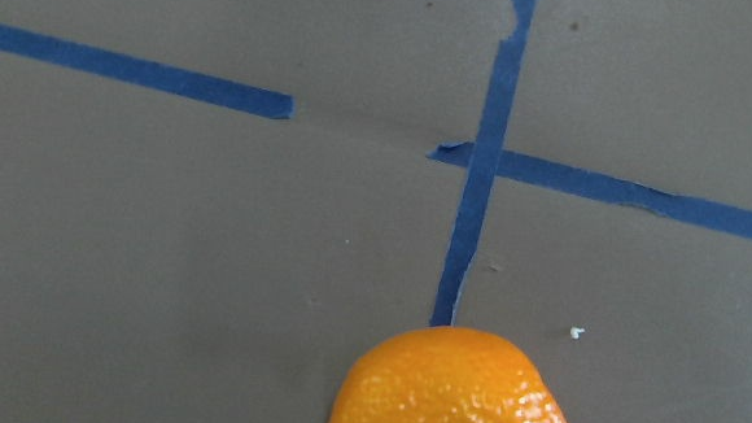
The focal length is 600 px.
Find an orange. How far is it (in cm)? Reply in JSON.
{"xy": [442, 401], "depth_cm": 15.4}
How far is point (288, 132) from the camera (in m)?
0.22
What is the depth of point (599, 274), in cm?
21.2
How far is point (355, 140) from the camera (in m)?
0.22
